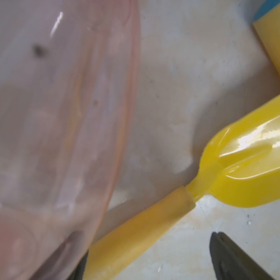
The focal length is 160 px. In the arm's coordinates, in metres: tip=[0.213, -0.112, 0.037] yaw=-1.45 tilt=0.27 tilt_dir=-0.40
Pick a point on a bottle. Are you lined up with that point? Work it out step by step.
Bottle: pixel (10, 119)
Going straight down, the gripper lands at: (140, 212)
Error right in the picture: about -0.077 m
Error up in the picture: about 0.064 m
Picture right, in the arm's axes = (cos(yaw), sin(yaw)) = (cos(-1.45), sin(-1.45)) = (0.121, -0.993)
Picture up, in the arm's axes = (-sin(yaw), cos(yaw)) = (0.993, 0.121)
Move = error right * picture right + error up * picture up = -0.077 * (0.121, -0.993) + 0.064 * (0.993, 0.121) = (0.054, 0.084) m
Goal = tip + move = (0.213, -0.112) + (0.054, 0.084) = (0.267, -0.028) m
Distance to move = sqrt(0.054^2 + 0.084^2) = 0.100 m
Lined up (within 0.02 m)? 0.100 >= 0.02, so no
